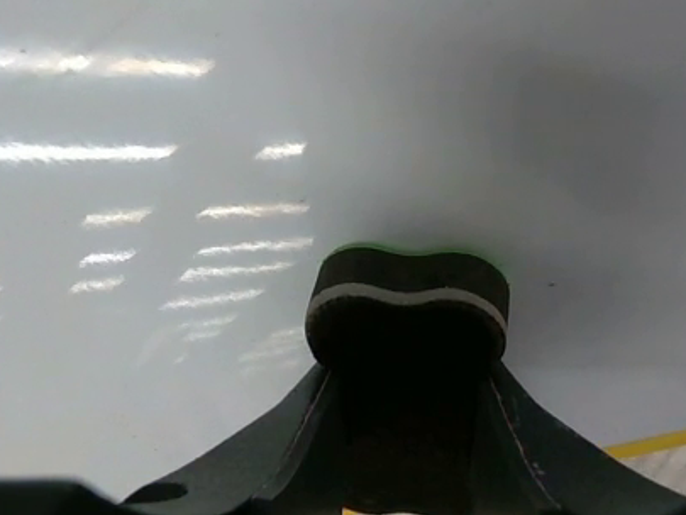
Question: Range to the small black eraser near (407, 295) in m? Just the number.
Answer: 0.132

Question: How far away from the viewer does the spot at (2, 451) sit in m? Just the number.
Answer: 0.206

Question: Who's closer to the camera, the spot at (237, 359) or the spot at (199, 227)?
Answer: spot at (199, 227)

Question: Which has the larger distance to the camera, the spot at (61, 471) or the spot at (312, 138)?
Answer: spot at (61, 471)

